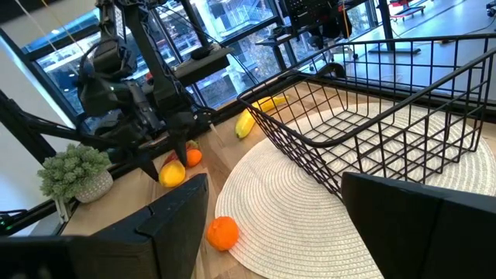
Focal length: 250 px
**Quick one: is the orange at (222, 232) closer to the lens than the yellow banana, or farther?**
Closer.

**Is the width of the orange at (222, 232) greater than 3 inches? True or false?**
False.

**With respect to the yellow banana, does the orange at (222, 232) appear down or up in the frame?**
Down.

